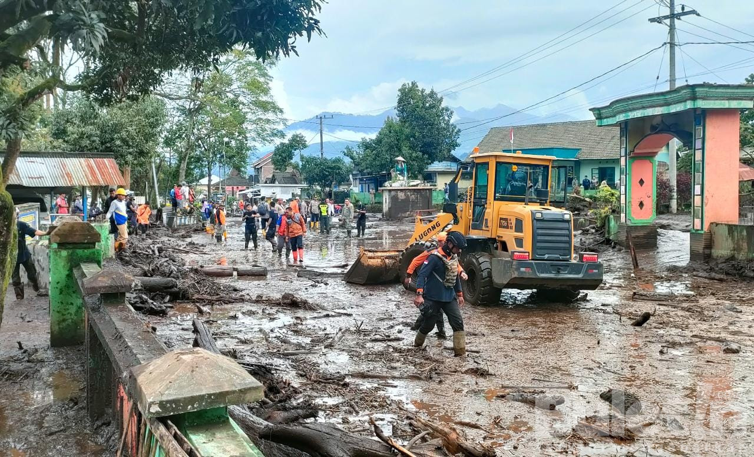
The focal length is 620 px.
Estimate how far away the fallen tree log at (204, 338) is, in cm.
636.3
